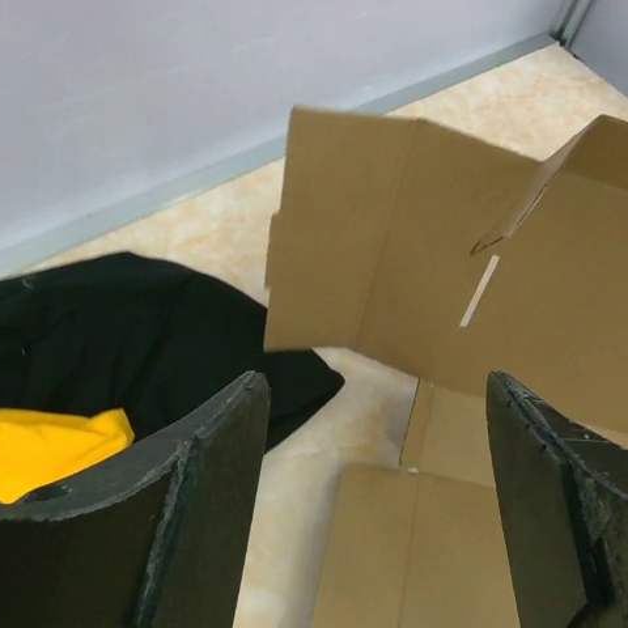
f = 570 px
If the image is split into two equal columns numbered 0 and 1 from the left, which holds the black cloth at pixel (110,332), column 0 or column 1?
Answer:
column 0
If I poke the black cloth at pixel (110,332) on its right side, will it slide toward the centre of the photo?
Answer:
no
